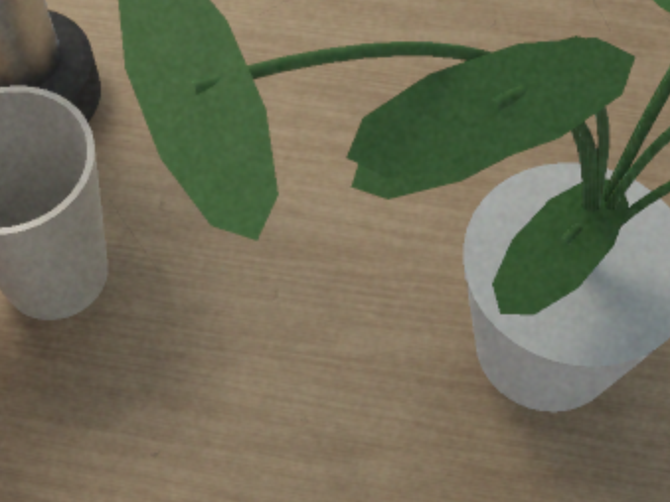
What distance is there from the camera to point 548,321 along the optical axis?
0.478 metres

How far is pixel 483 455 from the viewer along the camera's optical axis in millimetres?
540

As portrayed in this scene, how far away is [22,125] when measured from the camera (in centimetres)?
52.8

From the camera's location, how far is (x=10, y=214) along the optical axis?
22.42 inches

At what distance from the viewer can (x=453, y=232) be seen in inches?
23.48

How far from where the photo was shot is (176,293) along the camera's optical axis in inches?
22.79

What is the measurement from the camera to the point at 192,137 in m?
0.293

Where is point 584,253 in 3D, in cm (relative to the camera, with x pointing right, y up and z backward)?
(9.1, -0.1, -43.5)

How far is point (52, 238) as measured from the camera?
1.620 ft

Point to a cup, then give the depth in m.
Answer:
[18, 180], 0.557 m
